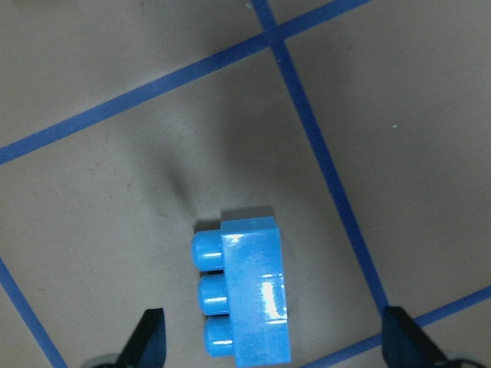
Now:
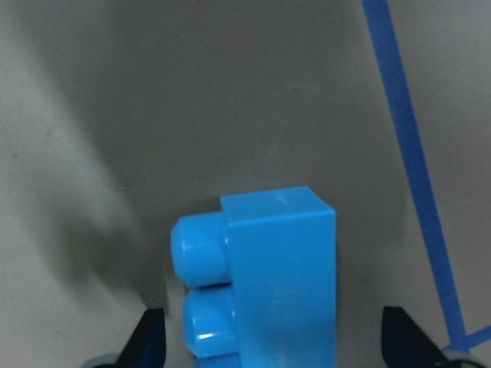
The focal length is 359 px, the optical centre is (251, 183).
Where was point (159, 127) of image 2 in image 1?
[186, 166]
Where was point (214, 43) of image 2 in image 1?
[217, 119]
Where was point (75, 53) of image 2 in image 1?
[141, 125]
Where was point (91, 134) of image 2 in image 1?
[147, 170]
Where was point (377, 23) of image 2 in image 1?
[316, 105]
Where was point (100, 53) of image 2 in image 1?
[154, 125]
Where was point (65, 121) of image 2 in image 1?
[133, 162]
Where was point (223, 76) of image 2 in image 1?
[223, 137]
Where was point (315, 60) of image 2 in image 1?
[278, 127]
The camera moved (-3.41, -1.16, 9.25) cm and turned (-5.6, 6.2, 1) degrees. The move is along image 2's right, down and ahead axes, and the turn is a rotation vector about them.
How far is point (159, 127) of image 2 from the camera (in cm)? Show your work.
Match in image 1: (186, 166)
Lens distortion: small
Without the rotation = (186, 166) rotated by (5.6, -6.2, -1) degrees = (143, 131)
Parallax in x = 143 - 159 = -16 px
Pixels from centre = 143 - 251 = -108 px
Depth = (focal length * move right - pixels from centre * move ahead) / parallax = (359 * (-3.41) - (-108) * 9.25) / (-16) = (-1224.19 - (-999)) / (-16) = -225.19 / (-16) = 14.1 cm
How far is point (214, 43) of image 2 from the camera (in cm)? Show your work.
Match in image 1: (217, 119)
Lens distortion: small
Without the rotation = (217, 119) rotated by (5.6, -6.2, -1) degrees = (174, 82)
Parallax in x = 174 - 214 = -40 px
Pixels from centre = 174 - 251 = -77 px
Depth = (focal length * move right - pixels from centre * move ahead) / parallax = (359 * (-3.41) - (-77) * 9.25) / (-40) = (-1224.19 - (-712.25)) / (-40) = -511.94 / (-40) = 12.8 cm
